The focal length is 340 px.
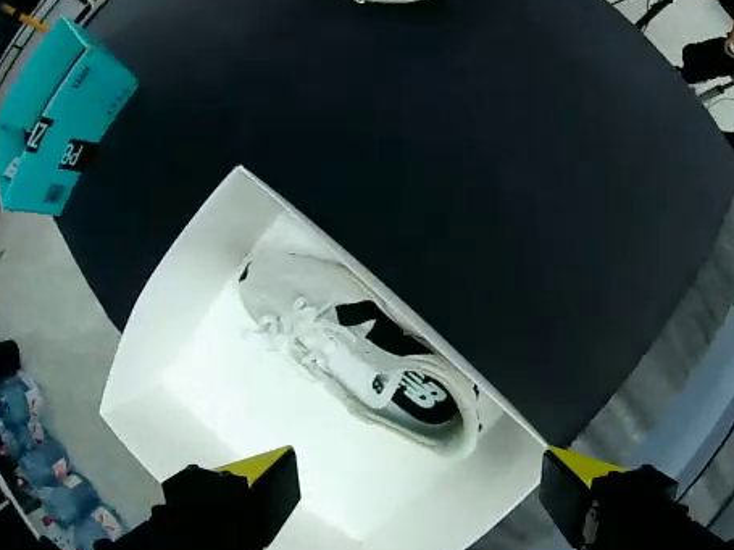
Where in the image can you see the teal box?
[60, 123]

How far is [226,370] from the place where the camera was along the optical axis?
400 mm

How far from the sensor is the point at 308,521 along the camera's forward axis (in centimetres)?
36.8

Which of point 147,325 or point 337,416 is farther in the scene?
point 337,416

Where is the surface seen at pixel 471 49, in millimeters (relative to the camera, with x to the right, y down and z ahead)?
(128, -324, 386)

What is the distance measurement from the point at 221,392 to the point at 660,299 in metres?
0.625

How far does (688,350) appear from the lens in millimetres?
346

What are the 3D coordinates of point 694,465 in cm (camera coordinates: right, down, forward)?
(61.4, 34.2, 33.8)

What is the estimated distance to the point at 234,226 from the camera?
0.325 meters

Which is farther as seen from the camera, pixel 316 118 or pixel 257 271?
pixel 316 118

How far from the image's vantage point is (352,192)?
0.395m

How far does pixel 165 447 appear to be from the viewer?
310 millimetres

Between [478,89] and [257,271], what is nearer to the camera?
[257,271]

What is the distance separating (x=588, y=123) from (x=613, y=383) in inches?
14.54

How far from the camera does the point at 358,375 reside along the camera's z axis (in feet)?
0.995

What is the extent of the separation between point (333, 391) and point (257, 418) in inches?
6.32

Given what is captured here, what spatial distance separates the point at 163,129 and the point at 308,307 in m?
0.387

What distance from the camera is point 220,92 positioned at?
417 millimetres
